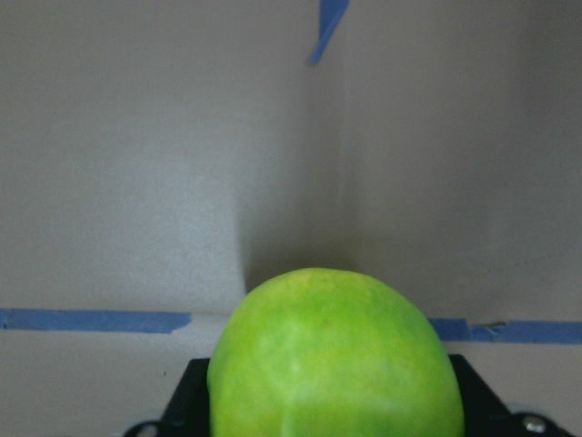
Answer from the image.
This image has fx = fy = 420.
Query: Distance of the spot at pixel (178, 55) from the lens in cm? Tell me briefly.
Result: Roughly 14.7 cm from the viewpoint.
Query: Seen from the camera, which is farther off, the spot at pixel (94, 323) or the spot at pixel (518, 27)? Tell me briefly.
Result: Farther: the spot at pixel (94, 323)
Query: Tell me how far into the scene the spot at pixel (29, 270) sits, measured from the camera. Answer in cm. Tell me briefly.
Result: Looks like 17.4 cm.
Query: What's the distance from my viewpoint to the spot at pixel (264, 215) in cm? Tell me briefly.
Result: Approximately 15.9 cm.
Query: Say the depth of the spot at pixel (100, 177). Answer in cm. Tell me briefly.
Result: About 16.1 cm.
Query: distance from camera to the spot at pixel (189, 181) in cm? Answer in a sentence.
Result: I'd estimate 15.8 cm.
